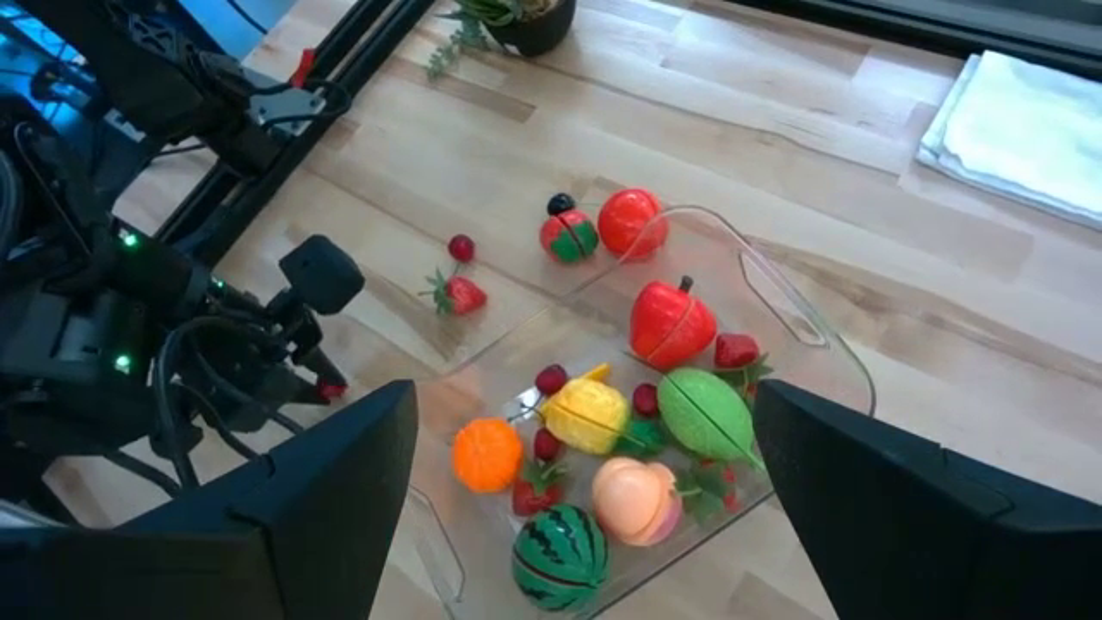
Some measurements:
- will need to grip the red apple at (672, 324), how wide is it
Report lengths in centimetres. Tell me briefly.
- Around 5.8 cm, I'd say.
